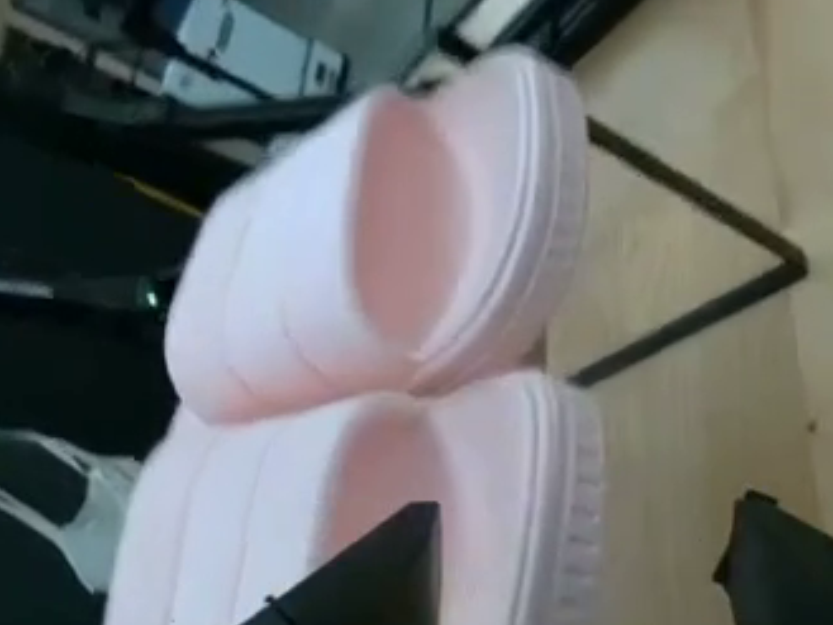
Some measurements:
The gripper, to aim squarely at the pale pink sandal at pixel column 378, row 274, must move in the image up.
Measured against the claw, the pale pink sandal at pixel column 378, row 274 lies left.
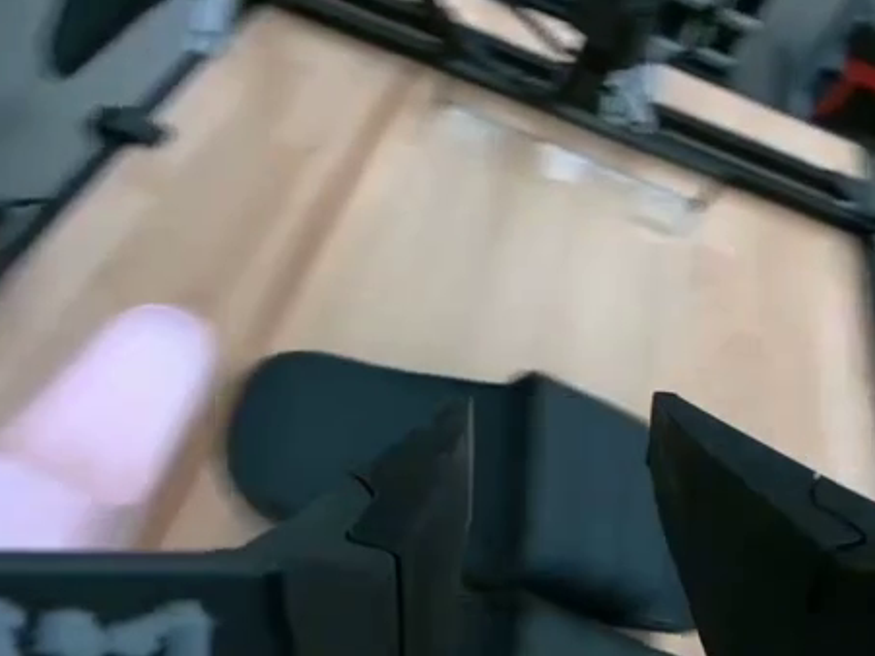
Measured against the claw, the black slide at pixel column 328, row 398 lies left.
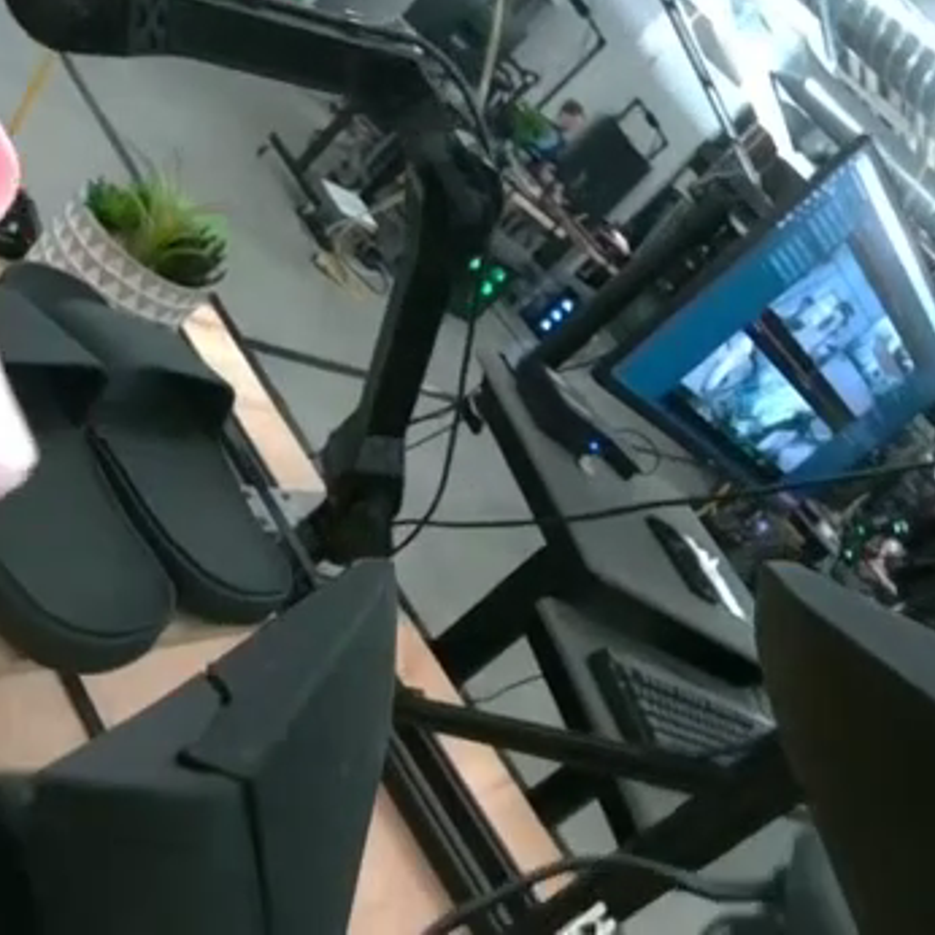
Measured against the claw, the black slide at pixel column 163, row 406 lies left.
